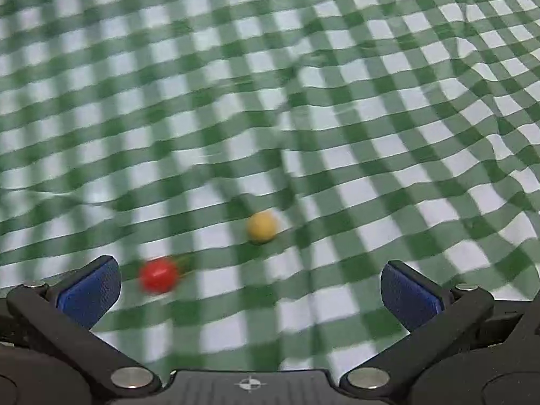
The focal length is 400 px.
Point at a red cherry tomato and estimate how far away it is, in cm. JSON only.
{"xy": [158, 276], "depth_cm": 32.1}
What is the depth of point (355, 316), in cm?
26.8
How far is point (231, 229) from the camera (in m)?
0.382
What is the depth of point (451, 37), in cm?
49.2
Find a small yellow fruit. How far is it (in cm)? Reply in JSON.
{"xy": [262, 228], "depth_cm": 36.1}
